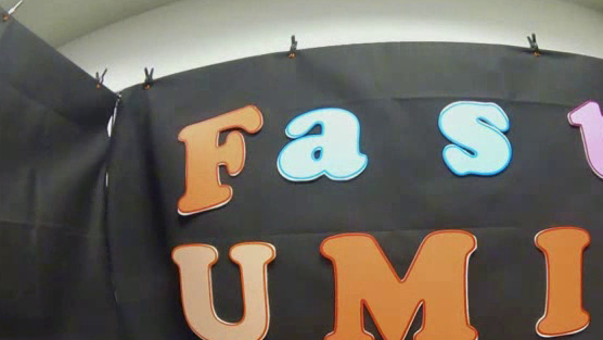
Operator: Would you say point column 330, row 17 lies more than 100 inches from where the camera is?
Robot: nope
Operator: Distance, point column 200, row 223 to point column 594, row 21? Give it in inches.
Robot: ~74.9 inches
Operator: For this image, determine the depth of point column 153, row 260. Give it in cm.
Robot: ~96.9 centimeters
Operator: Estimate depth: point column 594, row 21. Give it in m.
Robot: ~1.066 meters
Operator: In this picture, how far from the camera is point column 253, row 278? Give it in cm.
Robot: ~81.3 centimeters
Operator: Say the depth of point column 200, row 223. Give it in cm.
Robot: ~92.8 centimeters
